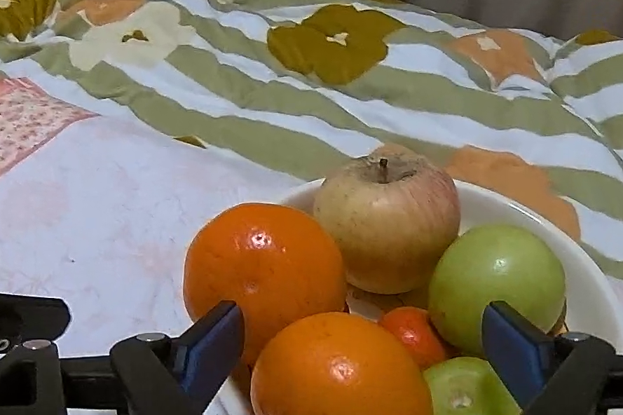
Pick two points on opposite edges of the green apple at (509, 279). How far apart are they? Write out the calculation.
True size: about 5.7 cm
Edges: (427, 310), (560, 261)
Size in pixels = sqrt((560 - 427)^2 + (310 - 261)^2) = 142 px
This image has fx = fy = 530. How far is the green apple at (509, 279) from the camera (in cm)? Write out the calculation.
Depth = focal length * true size / size in pixels = 530 * 5.7 / 142 = 21.3 cm
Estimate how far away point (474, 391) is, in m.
0.173
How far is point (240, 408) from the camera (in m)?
0.179
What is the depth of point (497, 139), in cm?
74.9
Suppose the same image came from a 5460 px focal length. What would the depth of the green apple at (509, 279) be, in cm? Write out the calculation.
Depth = focal length * true size / size in pixels = 5460 * 5.7 / 142 = 219.2 cm
